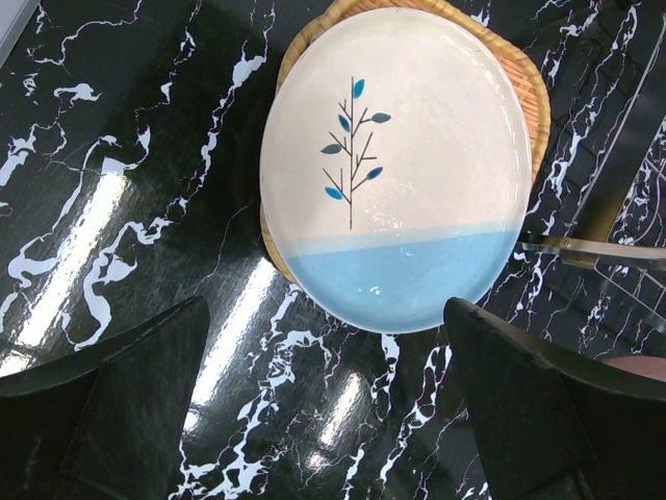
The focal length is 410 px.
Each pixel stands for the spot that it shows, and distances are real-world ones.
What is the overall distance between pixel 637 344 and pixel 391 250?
0.378 m

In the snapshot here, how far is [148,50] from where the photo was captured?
0.815ft

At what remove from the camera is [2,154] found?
23.1cm

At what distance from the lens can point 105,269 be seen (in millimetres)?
258

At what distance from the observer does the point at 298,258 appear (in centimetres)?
24.4

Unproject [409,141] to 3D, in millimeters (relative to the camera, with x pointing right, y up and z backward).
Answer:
(49, 73, -263)

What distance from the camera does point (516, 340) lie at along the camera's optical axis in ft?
0.327

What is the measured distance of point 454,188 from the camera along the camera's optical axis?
0.919ft

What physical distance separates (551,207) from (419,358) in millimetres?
191

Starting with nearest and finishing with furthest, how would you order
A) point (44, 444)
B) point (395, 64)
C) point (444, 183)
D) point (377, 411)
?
point (44, 444) → point (395, 64) → point (444, 183) → point (377, 411)

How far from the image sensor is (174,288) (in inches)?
10.82

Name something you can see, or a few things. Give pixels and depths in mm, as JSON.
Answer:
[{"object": "rack leg", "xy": [593, 248], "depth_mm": 289}]

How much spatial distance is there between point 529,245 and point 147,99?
31.2cm

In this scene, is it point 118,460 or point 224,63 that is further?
point 224,63

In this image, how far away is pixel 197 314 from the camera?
13.3cm

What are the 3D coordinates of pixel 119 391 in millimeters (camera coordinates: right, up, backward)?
(-45, -29, -85)

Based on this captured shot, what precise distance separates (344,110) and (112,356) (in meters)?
0.199

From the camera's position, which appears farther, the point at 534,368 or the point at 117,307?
the point at 117,307
